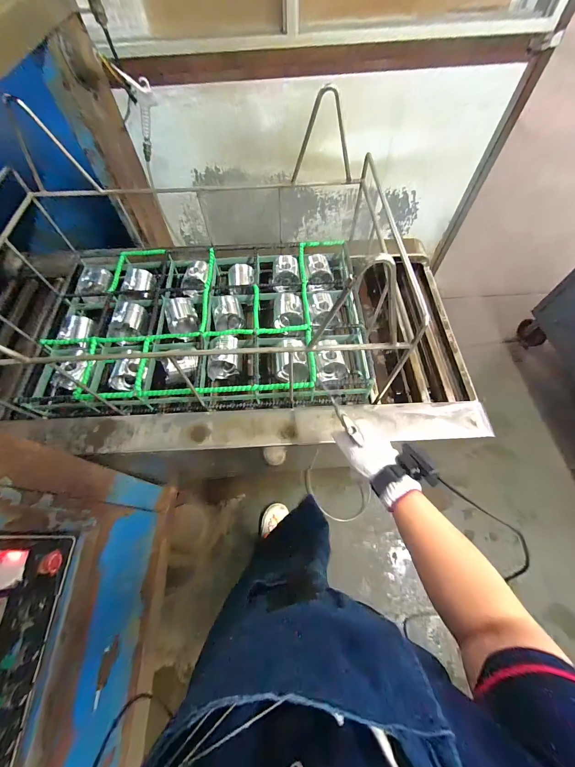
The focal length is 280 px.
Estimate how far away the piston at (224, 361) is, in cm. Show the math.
Opposite edges: (223, 335), (223, 380)
Physical size: about 11.3 cm
Size in the image = 380 - 335 = 45 px
Depth = focal length * physical size / size in the image = 280 * 11.3 / 45 = 70.3 cm
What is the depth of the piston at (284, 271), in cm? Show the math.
Opposite edges: (286, 255), (286, 291)
Physical size: about 11.0 cm
Size in the image = 291 - 255 = 36 px
Depth = focal length * physical size / size in the image = 280 * 11.0 / 36 = 85.6 cm
